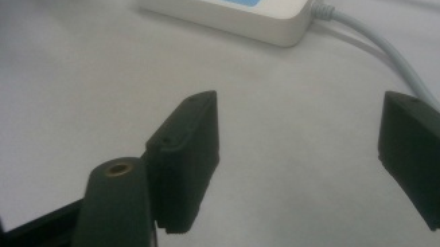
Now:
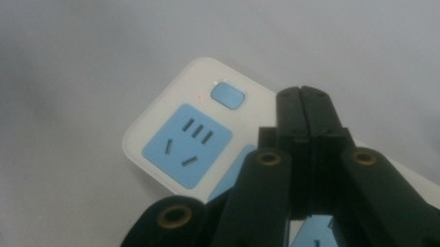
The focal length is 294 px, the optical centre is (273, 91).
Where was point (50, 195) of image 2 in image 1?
[85, 26]
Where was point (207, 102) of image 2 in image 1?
out of view
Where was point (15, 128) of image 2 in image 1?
[60, 6]
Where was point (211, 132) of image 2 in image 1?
out of view
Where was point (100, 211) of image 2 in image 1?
[115, 28]
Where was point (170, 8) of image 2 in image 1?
out of view
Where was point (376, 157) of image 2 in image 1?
on the gripper
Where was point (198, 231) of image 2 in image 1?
on the gripper
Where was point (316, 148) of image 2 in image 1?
moved
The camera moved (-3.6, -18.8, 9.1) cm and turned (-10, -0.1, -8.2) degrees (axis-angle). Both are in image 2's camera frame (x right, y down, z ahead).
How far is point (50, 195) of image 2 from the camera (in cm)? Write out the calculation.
Match in image 1: (85, 26)
Lens distortion: small
Corrected for the turn = (85, 26) rotated by (10, 0.1, 8.2) degrees = (89, -59)
Disparity in y = -59 - 195 = -254 px
Pixels from centre = -59 - 91 = -150 px
Depth = (focal length × move down - pixels from centre × move ahead) / disparity = (294 × (-18.8) - (-150) × 9.1) / (-254) = (-5527.2 - (-1365)) / (-254) = -4162.2 / (-254) = 16.4 cm
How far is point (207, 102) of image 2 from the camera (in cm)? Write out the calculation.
Match in image 1: out of view, so can't triangulate
Depth ≈ 15.7 cm
